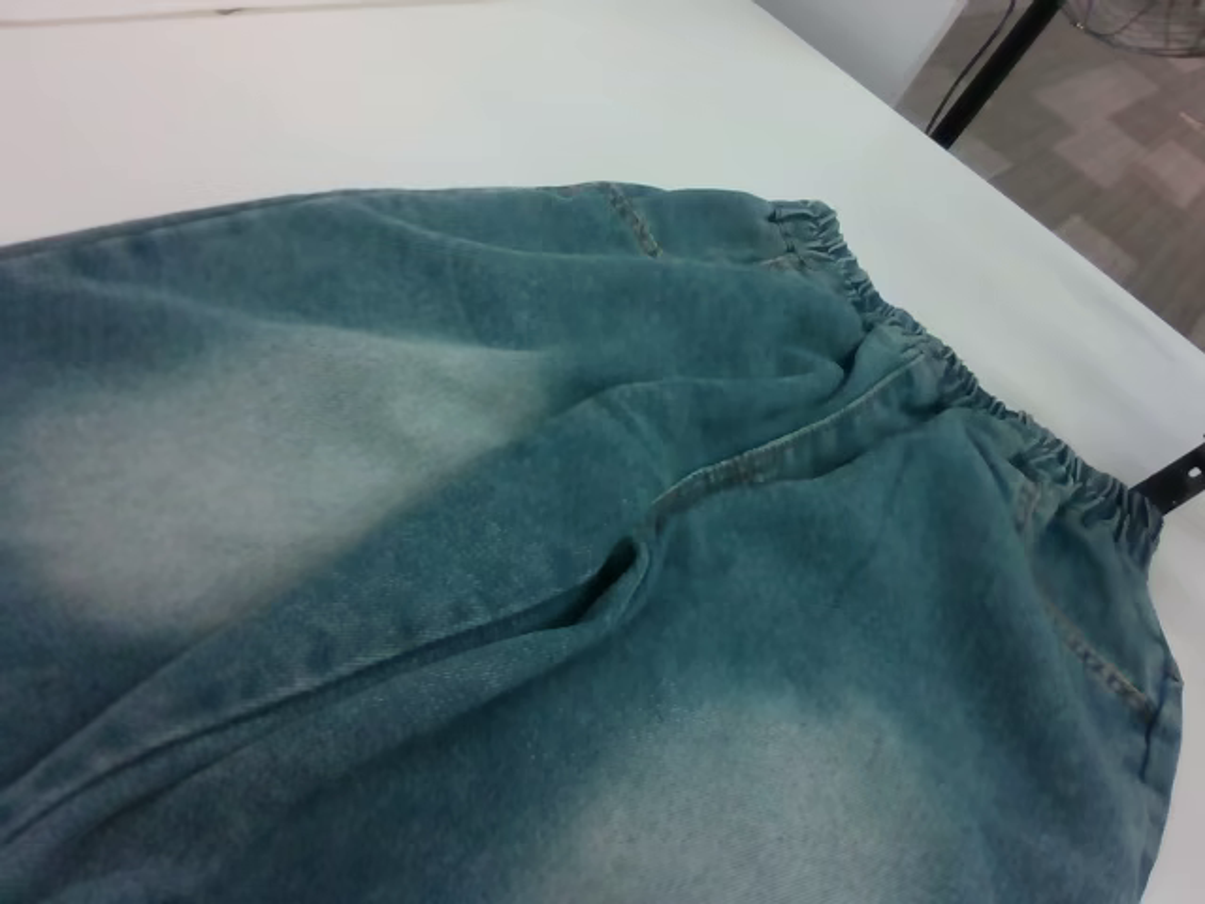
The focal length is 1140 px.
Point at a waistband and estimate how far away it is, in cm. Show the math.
Pixel: (1055, 471)
Edges: (777, 204), (1155, 552)
Size in the image = √((1155 - 777)² + (552 - 204)²) = 514 px
Real size ≈ 22.5 cm
Distance = focal length · real size / size in the image = 1140 · 22.5 / 514 = 49.9 cm
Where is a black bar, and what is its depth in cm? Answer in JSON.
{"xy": [1172, 479], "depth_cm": 52.1}
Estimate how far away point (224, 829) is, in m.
0.221
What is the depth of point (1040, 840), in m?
0.347
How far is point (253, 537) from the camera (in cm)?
30.2
